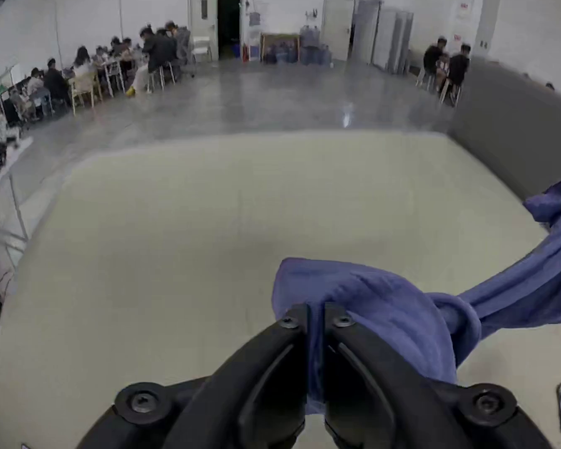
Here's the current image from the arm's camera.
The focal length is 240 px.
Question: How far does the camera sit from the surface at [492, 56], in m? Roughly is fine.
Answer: Looks like 3.62 m.

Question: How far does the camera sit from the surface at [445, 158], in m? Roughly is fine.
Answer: Looks like 0.86 m.

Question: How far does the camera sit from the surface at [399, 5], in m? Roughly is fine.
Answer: Looks like 3.99 m.

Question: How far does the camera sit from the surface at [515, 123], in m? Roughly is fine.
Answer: Looks like 0.58 m.

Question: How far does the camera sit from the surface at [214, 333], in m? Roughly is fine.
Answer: Looks like 0.42 m.

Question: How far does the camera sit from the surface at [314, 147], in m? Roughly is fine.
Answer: Looks like 0.90 m.

